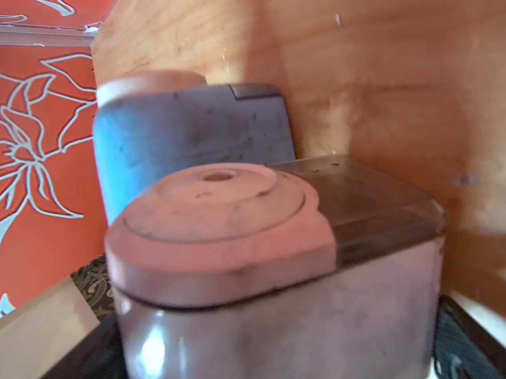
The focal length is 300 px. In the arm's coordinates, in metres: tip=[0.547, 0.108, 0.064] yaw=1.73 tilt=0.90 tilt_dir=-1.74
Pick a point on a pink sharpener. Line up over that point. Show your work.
Pink sharpener: pixel (273, 253)
Where the gripper would land: (375, 262)
Offset right in the picture ≈ 0.017 m (as if seen from straight overhead; perspective puts the point's pixel left of the landing spot)
Offset up in the picture ≈ 0.035 m
Picture right, in the arm's axes = (cos(yaw), sin(yaw)) = (cos(1.73), sin(1.73)) = (-0.159, 0.987)
Picture up, in the arm's axes = (-sin(yaw), cos(yaw)) = (-0.987, -0.159)
Move = offset right * picture right + offset up * picture up = 0.017 * (-0.159, 0.987) + 0.035 * (-0.987, -0.159) = (-0.037, 0.011) m
Target = tip + move = (0.547, 0.108) + (-0.037, 0.011) = (0.510, 0.119) m
Distance to move = sqrt((-0.037)^2 + 0.011^2) = 0.039 m
Lined up before the move (within 0.02 m)? 0.039 >= 0.02, so no
